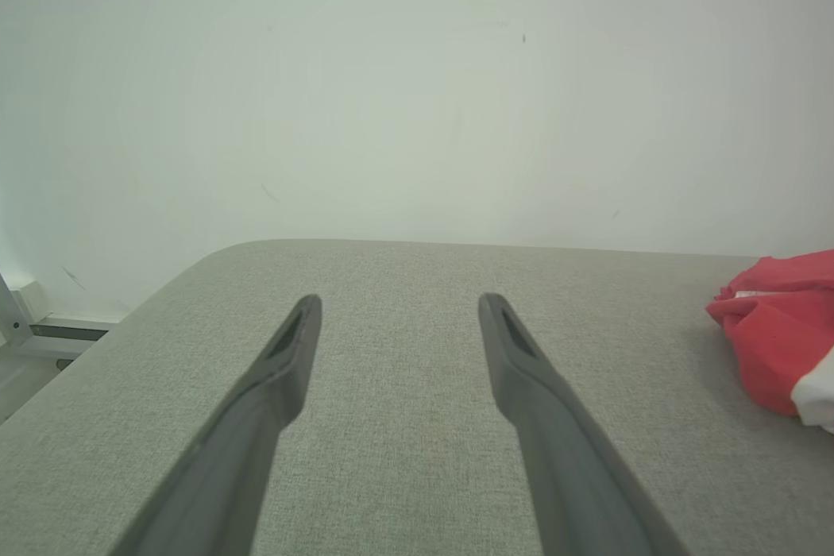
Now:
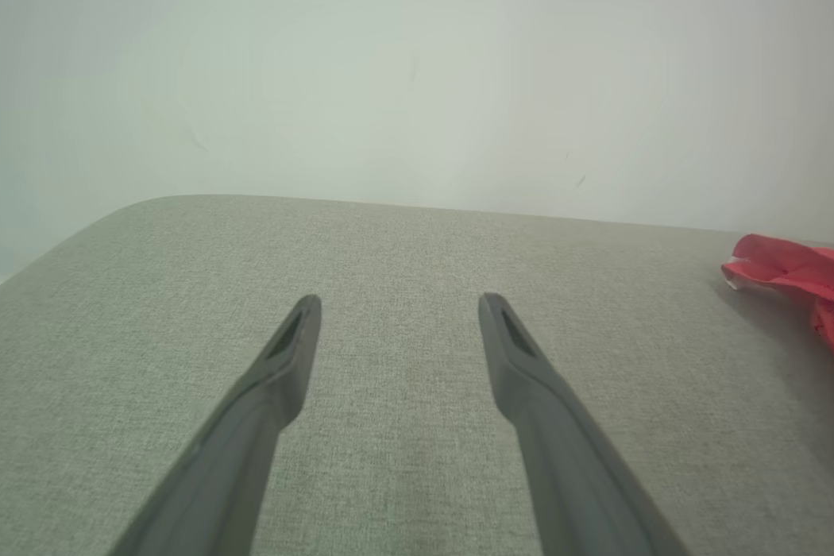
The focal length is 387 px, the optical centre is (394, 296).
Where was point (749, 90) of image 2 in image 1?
[772, 125]
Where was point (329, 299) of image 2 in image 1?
[403, 323]
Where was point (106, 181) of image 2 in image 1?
[191, 229]
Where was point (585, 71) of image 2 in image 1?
[613, 119]
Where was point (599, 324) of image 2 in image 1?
[636, 341]
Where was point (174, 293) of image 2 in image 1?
[277, 320]
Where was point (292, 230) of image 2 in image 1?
[363, 268]
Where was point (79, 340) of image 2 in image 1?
[210, 357]
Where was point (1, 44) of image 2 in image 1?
[111, 119]
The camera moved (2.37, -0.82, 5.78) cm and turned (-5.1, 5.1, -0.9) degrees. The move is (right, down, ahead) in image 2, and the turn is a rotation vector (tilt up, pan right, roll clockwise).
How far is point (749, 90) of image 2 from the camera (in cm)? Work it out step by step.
In image 1: (772, 125)
Lens distortion: too large to triangulate
Estimated depth ~ 50.4 cm
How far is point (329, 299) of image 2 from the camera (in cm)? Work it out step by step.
In image 1: (403, 323)
Lens distortion: small
With the camera's turn undone = (403, 323) rotated by (5.1, -5.1, 0.9) degrees = (368, 288)
Disparity in x = 368 - 329 = 39 px
Pixels from centre = 368 - 394 = -26 px
Depth = (focal length * move right - pixels from centre * move ahead) / disparity = (387 * 2.37 - (-26) * 5.78) / 39 = (917.19 - (-150.28)) / 39 = 1067.47 / 39 = 27.4 cm
